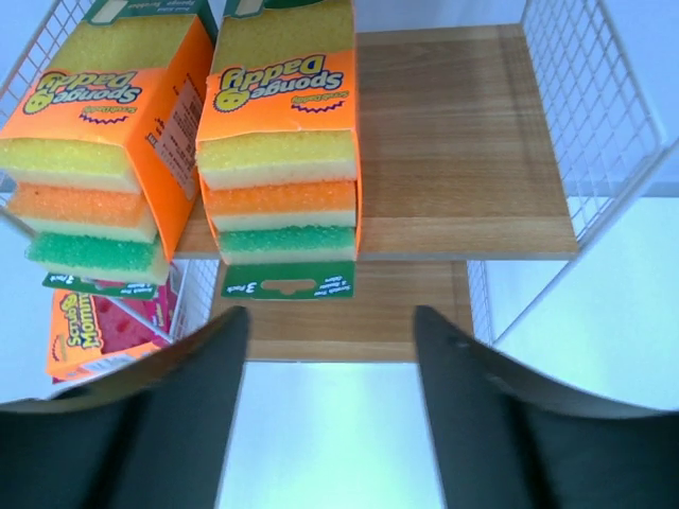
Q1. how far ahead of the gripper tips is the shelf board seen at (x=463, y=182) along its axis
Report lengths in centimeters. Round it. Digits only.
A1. 10

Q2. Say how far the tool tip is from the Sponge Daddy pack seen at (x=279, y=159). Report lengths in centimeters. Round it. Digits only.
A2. 7

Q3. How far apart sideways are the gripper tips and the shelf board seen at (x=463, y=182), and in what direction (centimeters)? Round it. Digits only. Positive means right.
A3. 7

